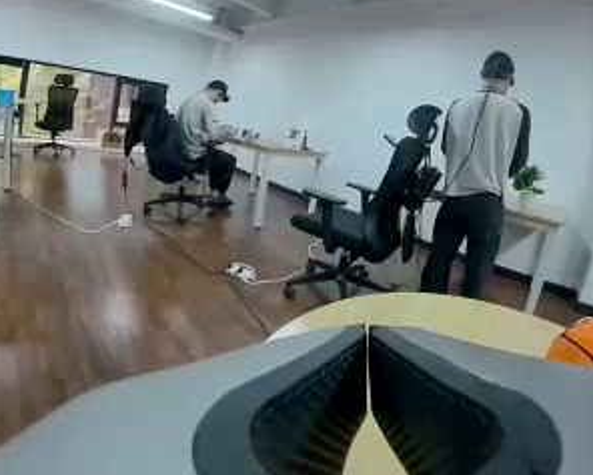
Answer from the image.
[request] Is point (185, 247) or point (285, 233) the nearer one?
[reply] Point (185, 247)
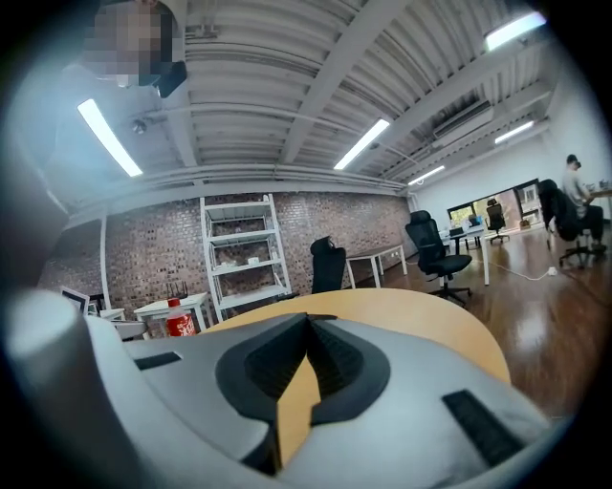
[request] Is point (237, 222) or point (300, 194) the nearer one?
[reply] Point (237, 222)
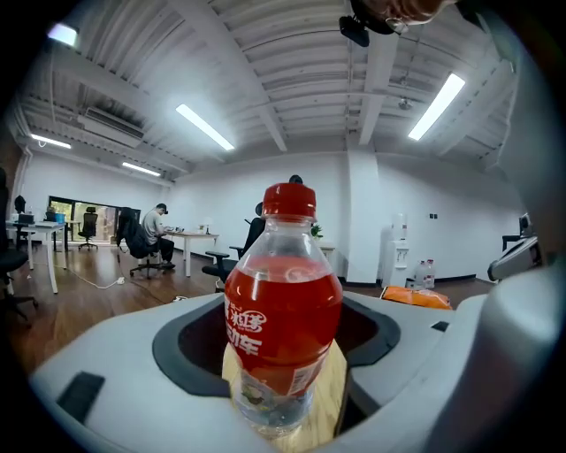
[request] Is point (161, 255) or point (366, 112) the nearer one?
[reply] Point (366, 112)
